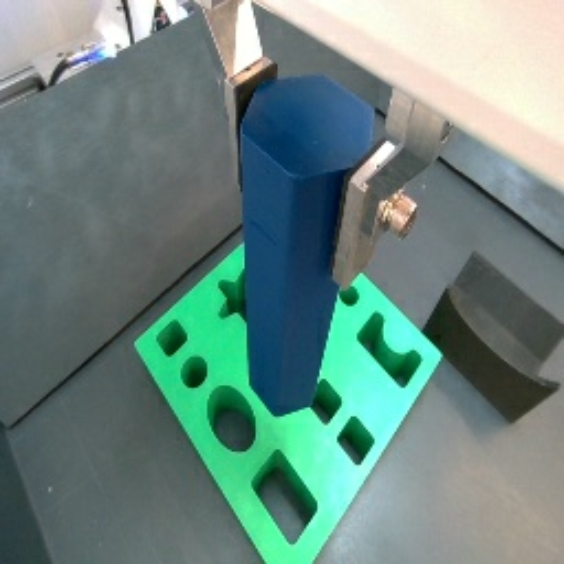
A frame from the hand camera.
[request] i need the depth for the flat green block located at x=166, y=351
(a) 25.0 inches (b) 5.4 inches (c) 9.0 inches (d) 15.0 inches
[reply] d
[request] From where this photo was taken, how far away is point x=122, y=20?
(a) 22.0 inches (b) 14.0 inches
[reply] a
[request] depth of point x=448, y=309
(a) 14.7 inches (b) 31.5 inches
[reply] a
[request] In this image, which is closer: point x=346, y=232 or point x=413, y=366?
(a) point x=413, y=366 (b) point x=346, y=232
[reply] b
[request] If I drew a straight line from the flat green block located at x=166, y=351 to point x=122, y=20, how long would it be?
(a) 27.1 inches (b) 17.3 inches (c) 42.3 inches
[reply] b
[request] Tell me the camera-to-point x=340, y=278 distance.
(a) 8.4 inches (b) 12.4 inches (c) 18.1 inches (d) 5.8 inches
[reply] d
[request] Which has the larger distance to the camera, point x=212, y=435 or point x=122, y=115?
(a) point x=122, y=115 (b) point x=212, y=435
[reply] a
